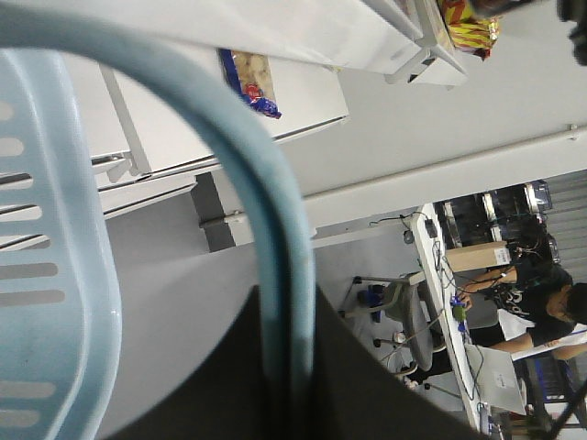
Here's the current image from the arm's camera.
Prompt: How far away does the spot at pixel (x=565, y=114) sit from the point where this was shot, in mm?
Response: 1152

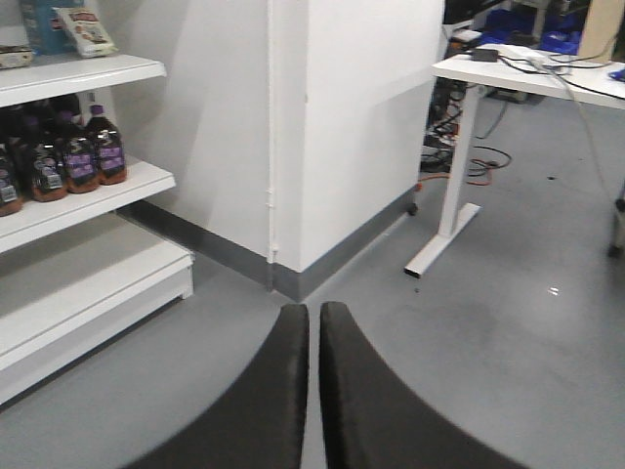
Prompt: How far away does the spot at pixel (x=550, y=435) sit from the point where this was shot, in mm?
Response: 1160

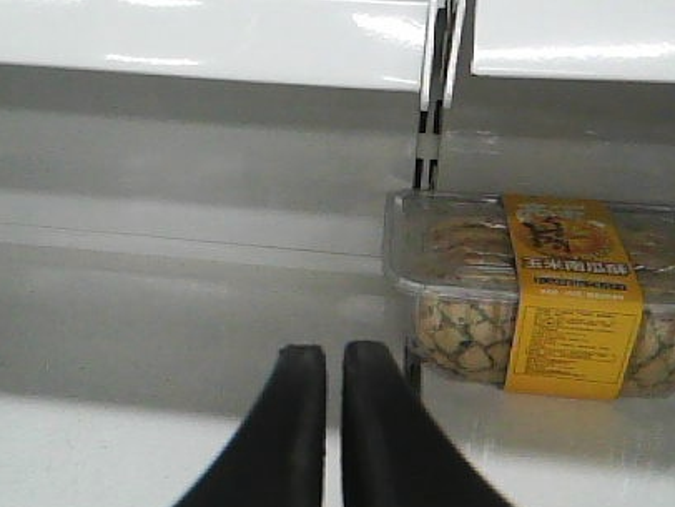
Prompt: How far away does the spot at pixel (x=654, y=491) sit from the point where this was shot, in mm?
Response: 484

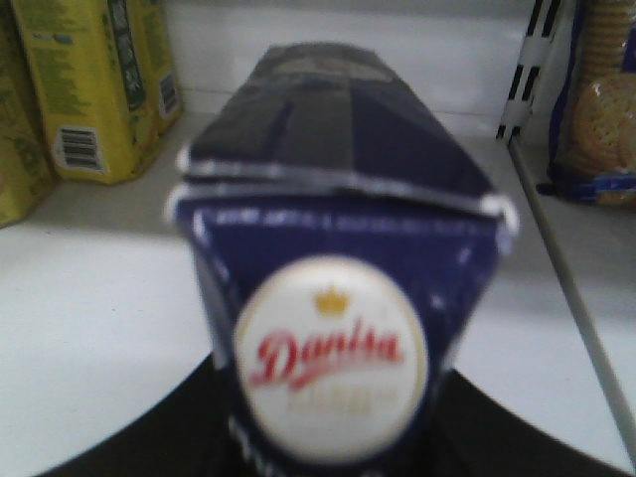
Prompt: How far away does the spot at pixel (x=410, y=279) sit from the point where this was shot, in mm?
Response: 61

